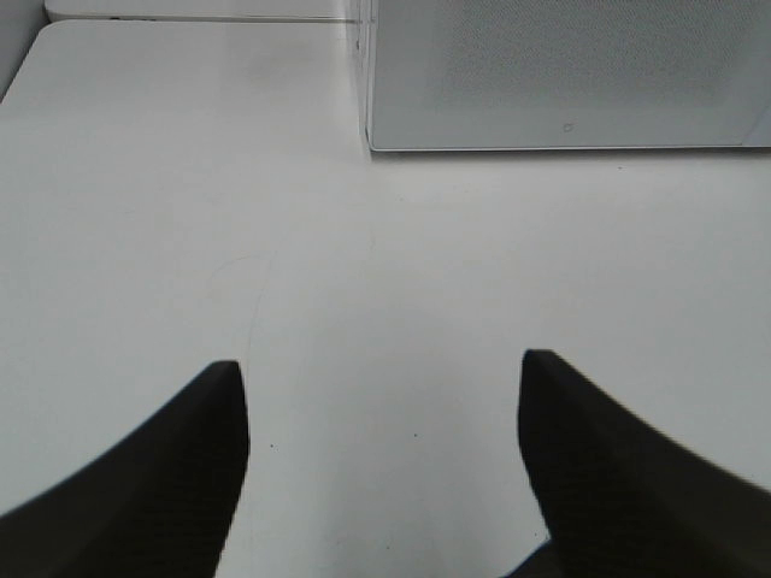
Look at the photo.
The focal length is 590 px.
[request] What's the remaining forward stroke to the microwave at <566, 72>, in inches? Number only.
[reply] 14.5
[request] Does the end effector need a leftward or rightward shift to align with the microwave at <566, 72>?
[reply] right
